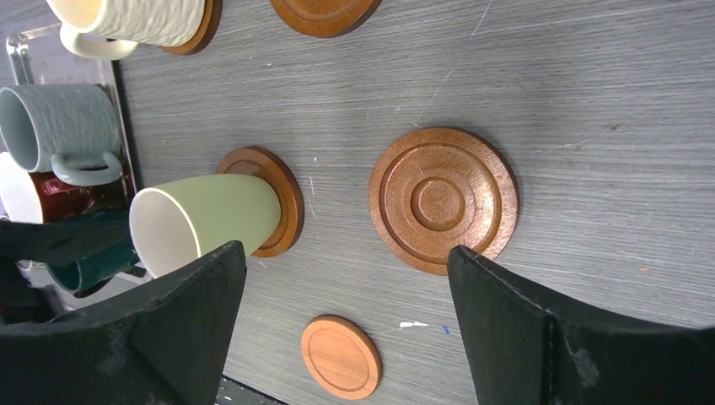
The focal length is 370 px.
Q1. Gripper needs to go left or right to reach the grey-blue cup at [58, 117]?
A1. Left, judging by the image.

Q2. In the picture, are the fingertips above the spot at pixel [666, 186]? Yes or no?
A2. No.

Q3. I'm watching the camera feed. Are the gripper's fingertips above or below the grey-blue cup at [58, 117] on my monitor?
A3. In the image, the gripper's fingertips are below the grey-blue cup at [58, 117].

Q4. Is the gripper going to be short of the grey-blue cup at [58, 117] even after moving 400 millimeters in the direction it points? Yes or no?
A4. no

